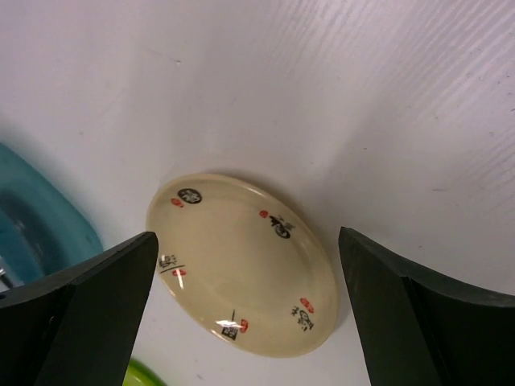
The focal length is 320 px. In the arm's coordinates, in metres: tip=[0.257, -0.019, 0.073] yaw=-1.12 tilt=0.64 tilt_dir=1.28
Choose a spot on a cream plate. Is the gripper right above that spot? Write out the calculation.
Cream plate: pixel (242, 263)
Where the gripper would land: (291, 194)
Offset right in the image ≈ -0.036 m
Offset up in the image ≈ -0.063 m
Image right, in the arm's axes = (cos(yaw), sin(yaw)) = (cos(-1.12), sin(-1.12)) = (0.436, -0.900)
Image up, in the arm's axes = (-sin(yaw), cos(yaw)) = (0.900, 0.436)
Move = offset right * image right + offset up * image up = -0.036 * (0.436, -0.900) + (-0.063) * (0.900, 0.436) = (-0.072, 0.005) m
Goal = tip + move = (0.257, -0.019) + (-0.072, 0.005) = (0.185, -0.014) m
Distance to move = sqrt((-0.072)^2 + 0.005^2) = 0.072 m
Lined up (within 0.02 m)? 0.072 >= 0.02, so no
